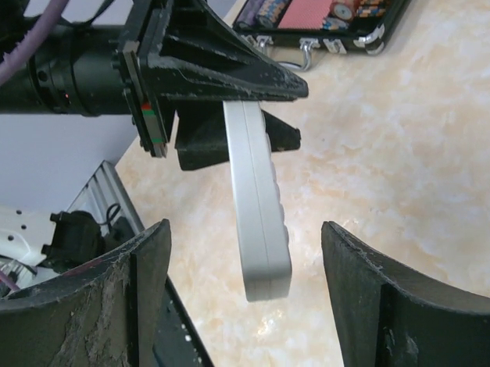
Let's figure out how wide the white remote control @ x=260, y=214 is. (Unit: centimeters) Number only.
1.9

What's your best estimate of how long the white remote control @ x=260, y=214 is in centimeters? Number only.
9.9

